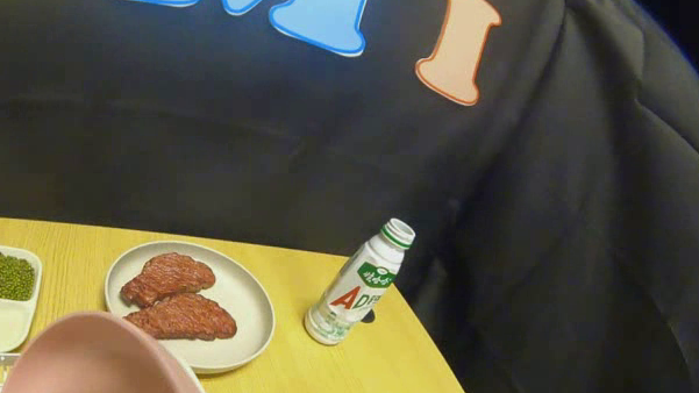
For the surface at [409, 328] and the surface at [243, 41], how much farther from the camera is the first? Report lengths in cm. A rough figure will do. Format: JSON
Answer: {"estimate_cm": 14}
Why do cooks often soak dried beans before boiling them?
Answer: Soaking softens the beans so they cook faster and more evenly.
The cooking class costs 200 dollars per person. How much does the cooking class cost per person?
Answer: It costs 200 dollars per person.
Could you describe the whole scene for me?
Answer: A light wooden table stands in front of a black fabric backdrop with parts of colourful letter-like shapes on it. On the table are a pale plate with two brown pieces that look like cooked meat, a white bottle with green and red printing, and a white dish with small green bits at the left. A smooth pink object fills the lower left corner.
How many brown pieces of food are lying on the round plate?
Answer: There are two brown pieces on the plate.
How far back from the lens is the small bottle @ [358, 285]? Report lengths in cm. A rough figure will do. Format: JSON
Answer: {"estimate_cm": 41}
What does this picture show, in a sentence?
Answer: It shows a wooden table with a plate of what looks like cooked meat and a white bottle, set against a black cloth backdrop.
